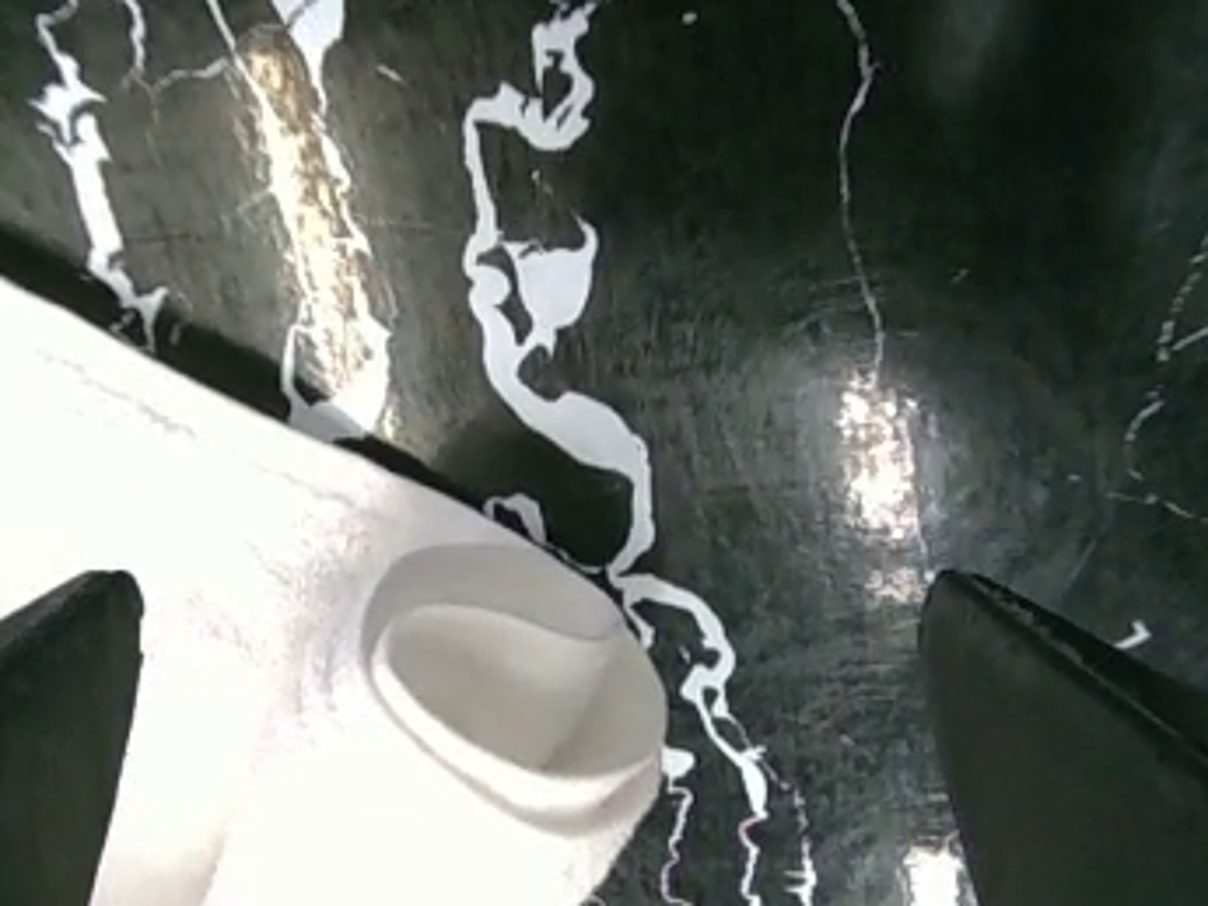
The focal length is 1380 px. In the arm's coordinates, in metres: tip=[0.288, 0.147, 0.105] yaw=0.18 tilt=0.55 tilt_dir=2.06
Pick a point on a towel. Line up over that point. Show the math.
Towel: at (393, 764)
Going straight down, the gripper lands at: (634, 362)
Offset right in the picture ≈ -0.036 m
Offset up in the picture ≈ -0.063 m
Picture right, in the arm's axes = (cos(yaw), sin(yaw)) = (cos(0.18), sin(0.18)) = (0.984, 0.179)
Picture up, in the arm's axes = (-sin(yaw), cos(yaw)) = (-0.179, 0.984)
Move = offset right * picture right + offset up * picture up = -0.036 * (0.984, 0.179) + (-0.063) * (-0.179, 0.984) = (-0.024, -0.068) m
Goal = tip + move = (0.288, 0.147) + (-0.024, -0.068) = (0.264, 0.079) m
Length of the move = sqrt((-0.024)^2 + (-0.068)^2) = 0.072 m
Lined up before the move (within 0.02 m)? 0.072 >= 0.02, so no
